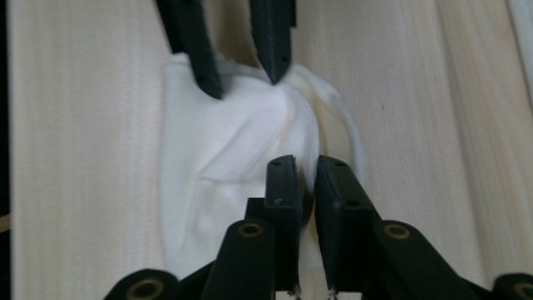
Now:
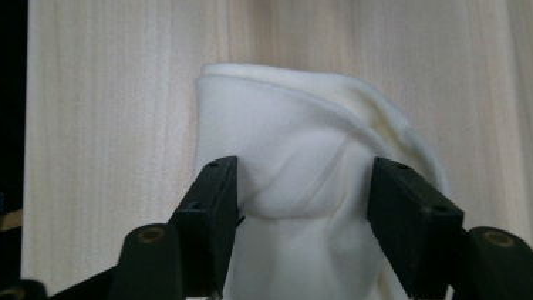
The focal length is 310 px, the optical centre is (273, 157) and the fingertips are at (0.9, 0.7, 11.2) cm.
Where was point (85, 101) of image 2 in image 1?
[64, 94]
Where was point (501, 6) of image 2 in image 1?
out of view
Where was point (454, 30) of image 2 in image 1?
[389, 20]
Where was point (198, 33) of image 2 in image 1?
[162, 29]
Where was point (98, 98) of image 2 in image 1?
[76, 91]
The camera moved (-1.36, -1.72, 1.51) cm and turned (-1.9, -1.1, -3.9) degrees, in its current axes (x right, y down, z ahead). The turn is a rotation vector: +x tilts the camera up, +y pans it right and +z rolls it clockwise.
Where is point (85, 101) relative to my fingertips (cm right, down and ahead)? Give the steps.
Match in image 1: (64, 94)
Lens distortion: small
With the camera's turn undone = (64, 94) rotated by (1.9, 1.1, 3.9) degrees = (76, 70)
Parallax in y = 70 − 101 = -31 px
Pixels from centre = 70 − 157 = -87 px
Depth = (focal length × move down − pixels from centre × move ahead) / parallax = (310 × (-1.72) − (-87) × 1.51) / (-31) = (-533.2 − (-131.37)) / (-31) = -401.83 / (-31) = 13.0 cm
Right of the camera = (x − centre x) × depth / focal length = (85 − 273) × 13.0 / 310 = -7.9 cm
Down from the camera = (y − centre y) × depth / focal length = (101 − 157) × 13.0 / 310 = -2.3 cm
From the fingertips = (right, down, depth) − fingertips = (-7.9, -2.3, 13.0) − (0.9, 0.7, 11.2) = (-8.8, -3.0, 1.8) cm
Is that point where the fingertips would close? no
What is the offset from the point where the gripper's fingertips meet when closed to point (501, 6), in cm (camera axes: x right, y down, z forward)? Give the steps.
Match in image 1: out of view, so can't triangulate
Estimated depth ≈ 13.4 cm
Right of the camera = (x − centre x) × depth / focal length = (501 − 273) × 13.4 / 310 = 9.9 cm
Down from the camera = (y − centre y) × depth / focal length = (6 − 157) × 13.4 / 310 = -6.5 cm
From the fingertips = (right, down, depth) − fingertips = (9.9, -6.5, 13.4) − (0.9, 0.7, 11.2) = (9.0, -7.2, 2.2) cm
Is that point where the fingertips would close? no
